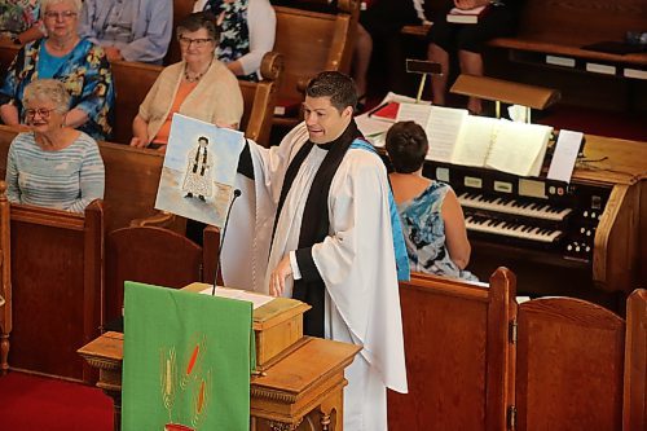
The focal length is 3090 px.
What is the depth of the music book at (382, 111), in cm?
1475.9
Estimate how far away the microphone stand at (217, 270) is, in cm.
949.7
